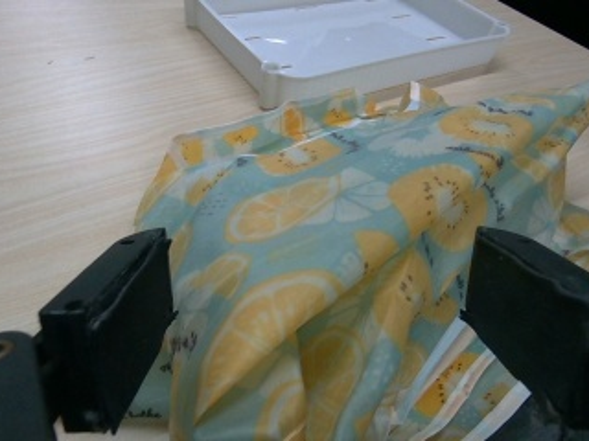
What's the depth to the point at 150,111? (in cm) 32.3 centimetres
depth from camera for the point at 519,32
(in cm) 56.5 centimetres
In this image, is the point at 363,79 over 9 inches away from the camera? yes
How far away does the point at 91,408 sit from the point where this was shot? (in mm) 66 millimetres
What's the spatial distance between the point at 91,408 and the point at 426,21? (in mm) 589 millimetres
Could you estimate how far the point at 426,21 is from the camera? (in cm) 53.0 centimetres
